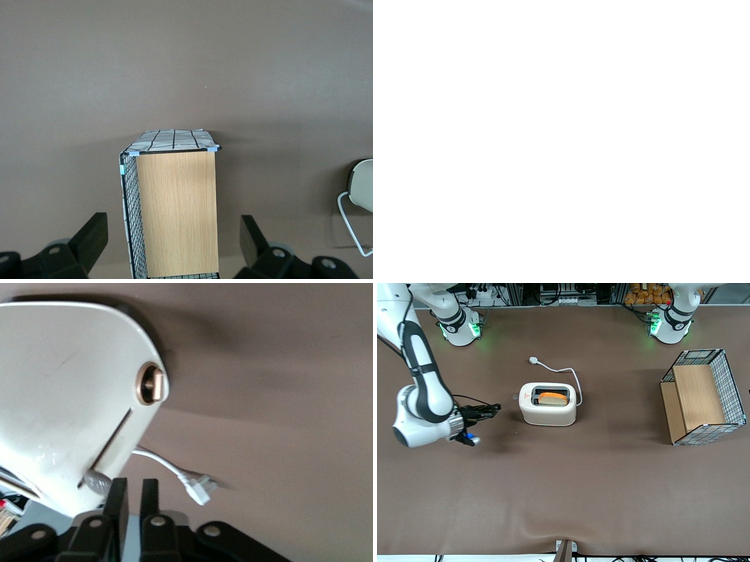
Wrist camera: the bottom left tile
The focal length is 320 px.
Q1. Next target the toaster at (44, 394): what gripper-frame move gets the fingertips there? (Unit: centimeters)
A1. left 7.0; up 3.2; forward 7.8

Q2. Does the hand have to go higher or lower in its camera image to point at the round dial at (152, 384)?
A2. up

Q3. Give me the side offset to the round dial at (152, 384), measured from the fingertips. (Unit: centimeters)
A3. right 0.5

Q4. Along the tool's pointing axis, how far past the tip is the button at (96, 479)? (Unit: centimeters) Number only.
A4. 6.7

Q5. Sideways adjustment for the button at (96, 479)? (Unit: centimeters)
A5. left 3.3

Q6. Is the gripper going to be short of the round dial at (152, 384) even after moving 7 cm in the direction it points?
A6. Yes

